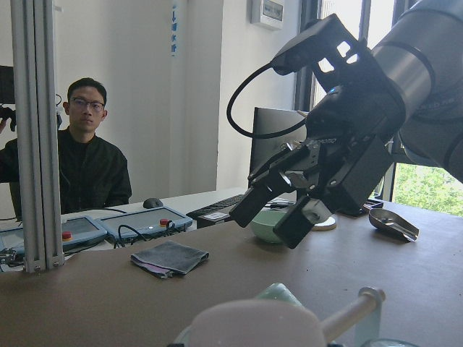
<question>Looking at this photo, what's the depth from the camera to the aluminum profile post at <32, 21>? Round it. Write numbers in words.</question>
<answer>Fifty-eight centimetres.</answer>
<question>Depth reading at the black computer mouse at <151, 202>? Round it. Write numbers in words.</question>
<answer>One hundred forty-seven centimetres.</answer>
